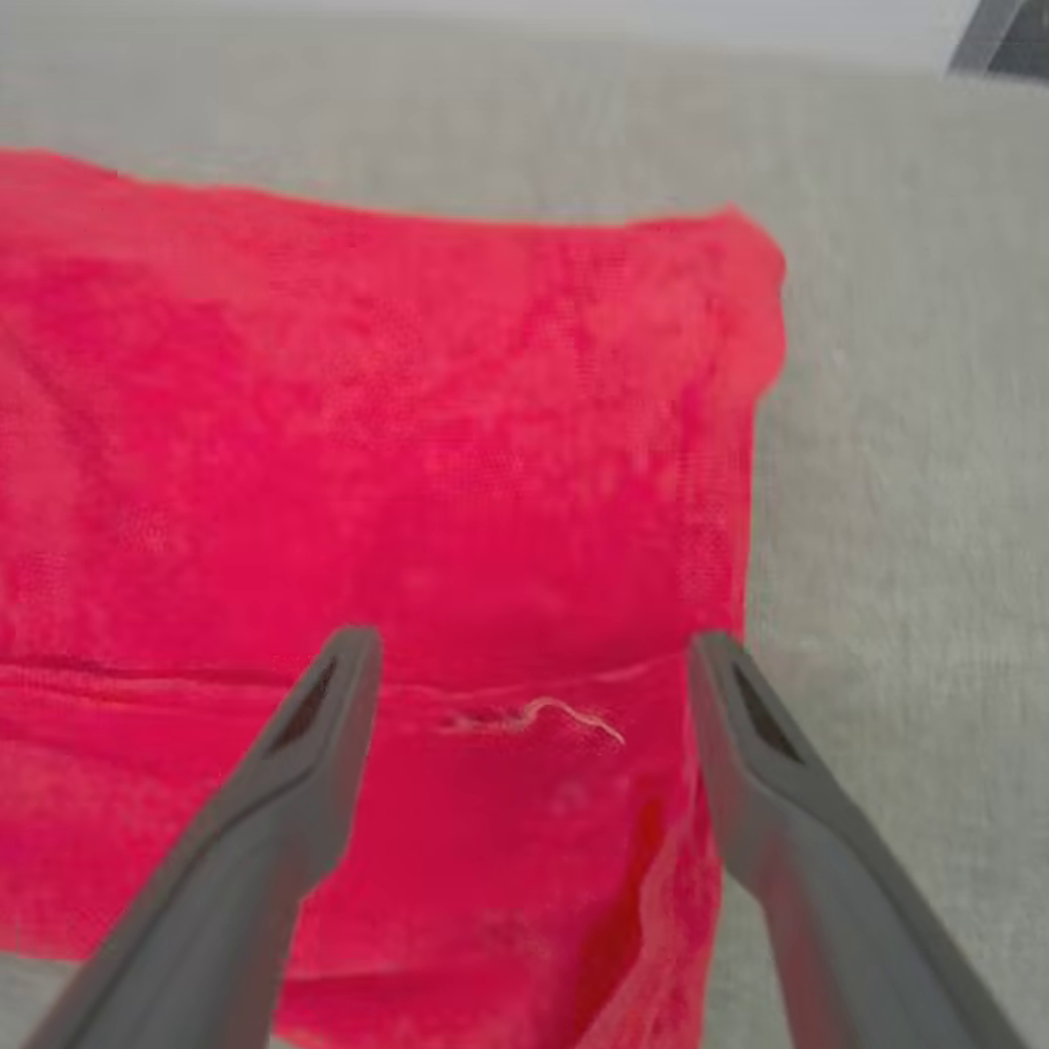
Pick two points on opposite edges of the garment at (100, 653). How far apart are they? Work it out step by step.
Physical size ≈ 20.2 cm
Endpoints: (55, 956), (171, 186)
Apparent size = √((171 - 55)² + (956 - 186)²) = 779 px
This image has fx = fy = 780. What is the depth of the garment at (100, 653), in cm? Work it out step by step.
Depth = focal length · physical size / apparent size = 780 · 20.2 / 779 = 20.2 cm
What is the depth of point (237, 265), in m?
0.213
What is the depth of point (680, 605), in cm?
18.2
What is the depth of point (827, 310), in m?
0.218
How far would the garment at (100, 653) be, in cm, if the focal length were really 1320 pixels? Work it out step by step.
Depth = focal length · physical size / apparent size = 1320 · 20.2 / 779 = 34.2 cm
